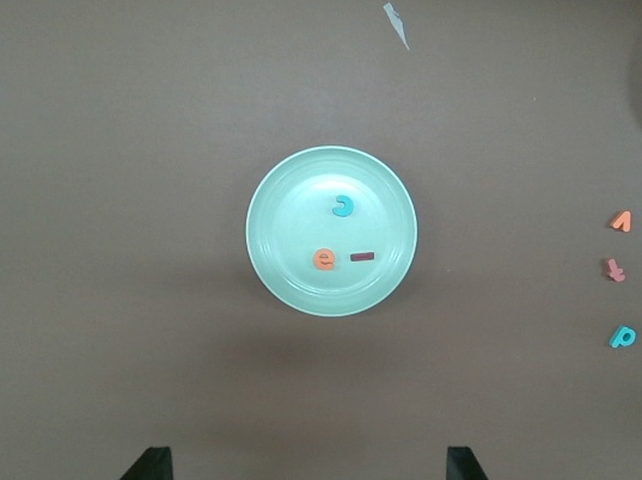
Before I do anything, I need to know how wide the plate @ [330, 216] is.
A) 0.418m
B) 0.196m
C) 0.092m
B)
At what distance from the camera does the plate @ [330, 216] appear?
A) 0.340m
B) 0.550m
B)
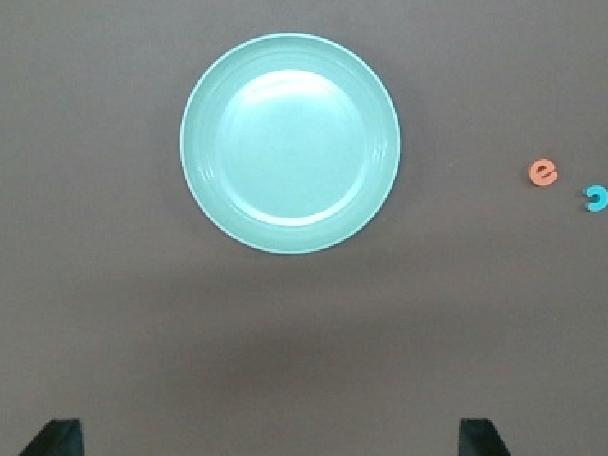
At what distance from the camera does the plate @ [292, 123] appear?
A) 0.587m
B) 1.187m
A)
